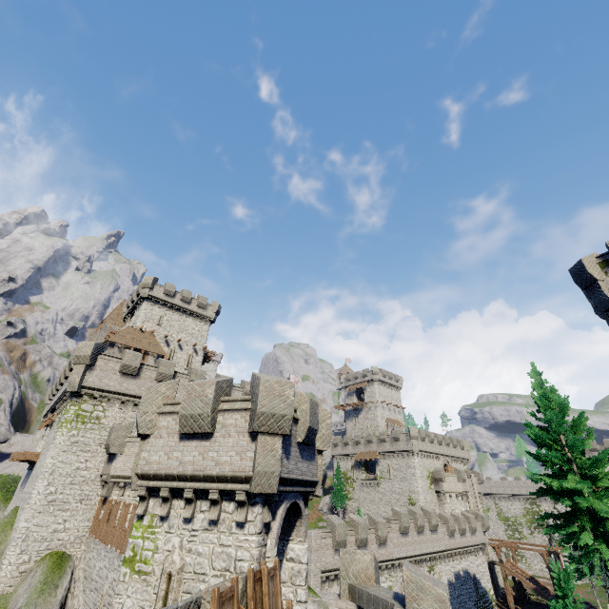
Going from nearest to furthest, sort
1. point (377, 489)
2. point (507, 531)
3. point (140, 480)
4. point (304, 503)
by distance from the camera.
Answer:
1. point (140, 480)
2. point (304, 503)
3. point (377, 489)
4. point (507, 531)

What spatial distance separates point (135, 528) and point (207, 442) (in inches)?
151

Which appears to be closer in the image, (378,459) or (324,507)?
(378,459)

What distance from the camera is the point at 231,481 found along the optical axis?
32.9ft

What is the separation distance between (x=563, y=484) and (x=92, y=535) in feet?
94.3

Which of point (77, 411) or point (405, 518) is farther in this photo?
point (405, 518)

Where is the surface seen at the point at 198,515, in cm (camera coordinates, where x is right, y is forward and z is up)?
(-356, 1023, -708)

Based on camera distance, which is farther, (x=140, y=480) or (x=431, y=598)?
(x=140, y=480)

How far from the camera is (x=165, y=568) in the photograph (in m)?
9.62

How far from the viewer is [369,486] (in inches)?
2212

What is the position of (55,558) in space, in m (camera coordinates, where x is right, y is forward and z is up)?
(-15.86, 19.41, -16.16)

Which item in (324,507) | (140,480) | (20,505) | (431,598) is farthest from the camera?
(324,507)

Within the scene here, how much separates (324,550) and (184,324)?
3221 centimetres

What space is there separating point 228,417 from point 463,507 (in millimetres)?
56559

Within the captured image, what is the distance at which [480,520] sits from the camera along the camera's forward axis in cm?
4312

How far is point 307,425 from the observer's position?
486 inches

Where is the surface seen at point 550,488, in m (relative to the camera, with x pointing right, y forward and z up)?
(14.97, 18.53, -11.21)

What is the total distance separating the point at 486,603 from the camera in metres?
37.9

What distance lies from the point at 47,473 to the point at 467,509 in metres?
57.9

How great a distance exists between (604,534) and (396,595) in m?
13.9

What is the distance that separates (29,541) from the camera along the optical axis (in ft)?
63.0

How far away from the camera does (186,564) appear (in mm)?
9594

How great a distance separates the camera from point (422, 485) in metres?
50.2
